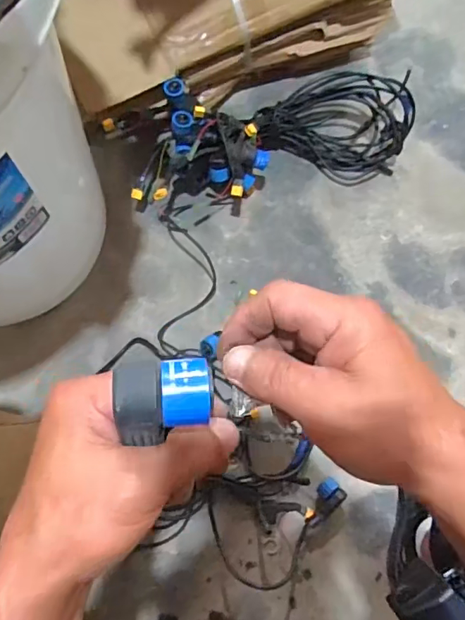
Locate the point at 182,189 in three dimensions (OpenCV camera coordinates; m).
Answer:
(-0.082, -0.200, 0.802)

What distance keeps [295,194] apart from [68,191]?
382 millimetres

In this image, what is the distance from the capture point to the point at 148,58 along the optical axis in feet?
2.385

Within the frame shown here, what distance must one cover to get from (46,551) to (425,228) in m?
0.770

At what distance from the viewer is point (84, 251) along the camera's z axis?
0.751 meters

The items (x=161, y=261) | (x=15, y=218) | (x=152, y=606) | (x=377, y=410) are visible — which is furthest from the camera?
(x=161, y=261)

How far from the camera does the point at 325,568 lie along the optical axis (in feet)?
2.272

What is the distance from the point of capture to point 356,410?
209 millimetres

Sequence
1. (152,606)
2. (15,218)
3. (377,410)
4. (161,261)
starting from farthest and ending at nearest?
1. (161,261)
2. (152,606)
3. (15,218)
4. (377,410)

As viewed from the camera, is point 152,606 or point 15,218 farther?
point 152,606

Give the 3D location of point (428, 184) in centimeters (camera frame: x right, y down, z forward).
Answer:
(33.6, -21.6, 83.2)

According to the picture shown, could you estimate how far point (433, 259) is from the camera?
0.804 m

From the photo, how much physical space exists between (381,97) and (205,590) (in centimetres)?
81.1

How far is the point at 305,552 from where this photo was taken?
2.281 ft

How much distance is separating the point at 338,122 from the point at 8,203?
594 millimetres

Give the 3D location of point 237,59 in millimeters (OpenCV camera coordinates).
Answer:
(8, -401, 774)

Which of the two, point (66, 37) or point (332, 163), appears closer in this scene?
point (66, 37)

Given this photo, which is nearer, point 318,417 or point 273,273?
point 318,417

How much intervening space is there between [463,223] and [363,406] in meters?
0.730

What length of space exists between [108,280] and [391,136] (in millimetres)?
519

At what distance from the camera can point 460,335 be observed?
776 mm

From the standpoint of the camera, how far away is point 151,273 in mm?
790

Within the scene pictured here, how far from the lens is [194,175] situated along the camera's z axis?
799 millimetres
